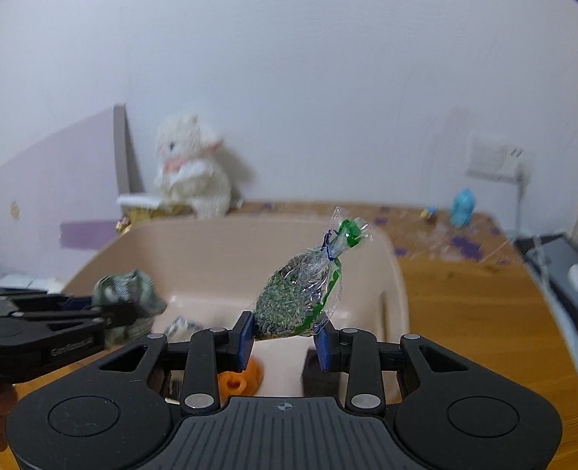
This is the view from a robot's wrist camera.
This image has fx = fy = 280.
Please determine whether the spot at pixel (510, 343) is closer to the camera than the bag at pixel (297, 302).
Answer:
No
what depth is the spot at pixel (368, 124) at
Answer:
20.3 in
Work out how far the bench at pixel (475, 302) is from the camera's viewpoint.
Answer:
12.4 in
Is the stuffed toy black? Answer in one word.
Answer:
No
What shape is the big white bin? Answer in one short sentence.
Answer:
It is a rectangular box.
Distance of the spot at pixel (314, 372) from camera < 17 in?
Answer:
Yes
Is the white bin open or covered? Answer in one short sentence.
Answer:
The bin is open.
